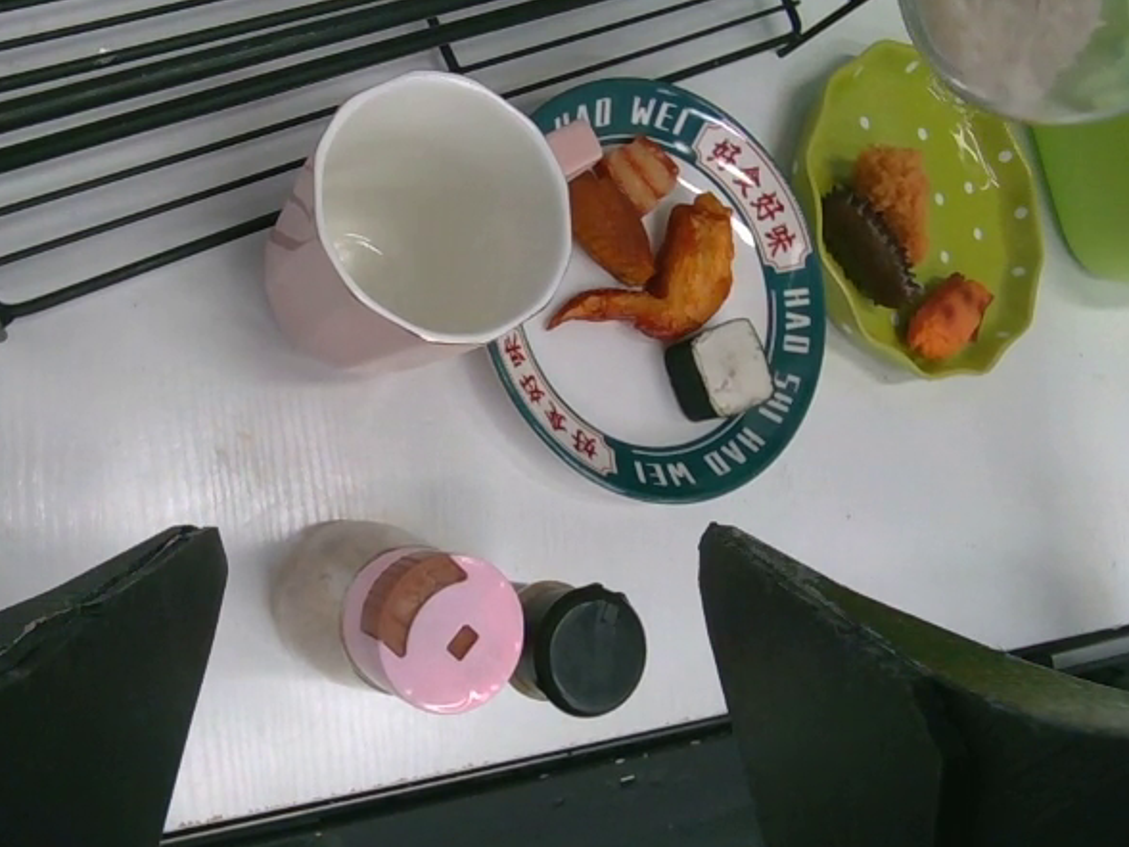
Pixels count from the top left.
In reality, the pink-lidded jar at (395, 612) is 0.05 m wide.
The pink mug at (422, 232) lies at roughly 0.31 m from the camera.
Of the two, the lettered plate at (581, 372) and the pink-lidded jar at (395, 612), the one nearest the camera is the pink-lidded jar.
